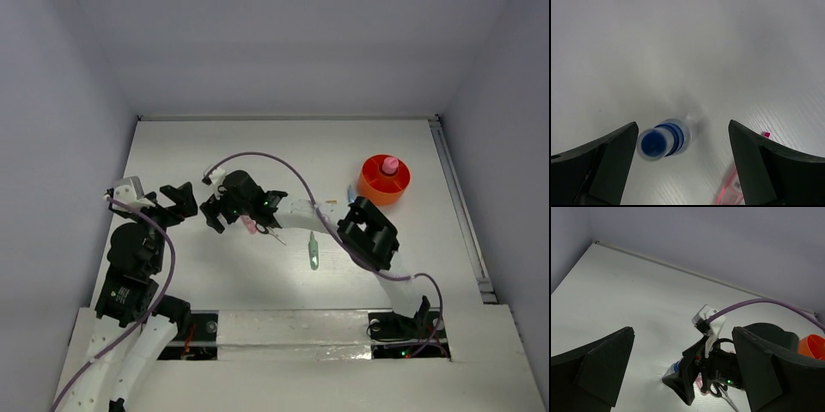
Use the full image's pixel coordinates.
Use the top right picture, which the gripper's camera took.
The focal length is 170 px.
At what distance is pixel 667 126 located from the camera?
0.12 m

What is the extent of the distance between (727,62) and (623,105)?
0.15 m

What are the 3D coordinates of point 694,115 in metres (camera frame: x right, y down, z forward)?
(0.007, 0.014, 0.215)

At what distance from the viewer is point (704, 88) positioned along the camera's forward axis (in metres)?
0.22

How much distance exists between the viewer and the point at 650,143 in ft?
0.30

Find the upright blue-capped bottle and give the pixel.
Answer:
[664, 141]

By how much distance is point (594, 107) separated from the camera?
23.4cm

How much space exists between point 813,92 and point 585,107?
0.973ft

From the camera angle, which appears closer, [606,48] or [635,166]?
[635,166]

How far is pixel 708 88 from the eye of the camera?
21.6 centimetres

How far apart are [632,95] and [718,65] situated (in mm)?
121

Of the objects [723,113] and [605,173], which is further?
[723,113]

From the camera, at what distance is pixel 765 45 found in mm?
213

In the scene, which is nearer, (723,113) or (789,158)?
(789,158)

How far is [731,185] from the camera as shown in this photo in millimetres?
198

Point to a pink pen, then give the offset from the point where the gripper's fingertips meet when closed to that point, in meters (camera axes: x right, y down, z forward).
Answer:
(733, 188), offset (0.057, 0.080, 0.046)

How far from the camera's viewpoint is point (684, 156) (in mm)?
212

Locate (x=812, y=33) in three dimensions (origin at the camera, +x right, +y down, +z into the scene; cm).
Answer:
(15.3, -8.7, 20.7)

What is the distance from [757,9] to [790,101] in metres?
0.13
